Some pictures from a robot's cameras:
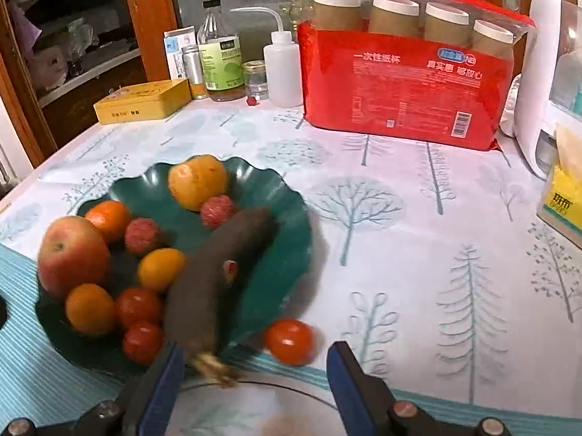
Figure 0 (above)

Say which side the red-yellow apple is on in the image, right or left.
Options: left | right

left

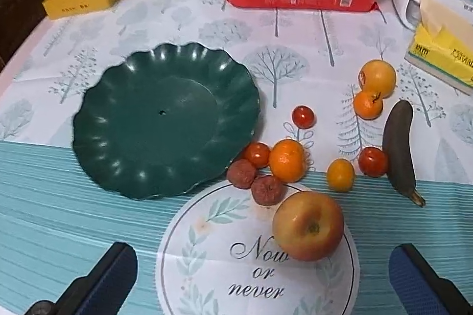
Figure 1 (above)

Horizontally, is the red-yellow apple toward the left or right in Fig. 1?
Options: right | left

right

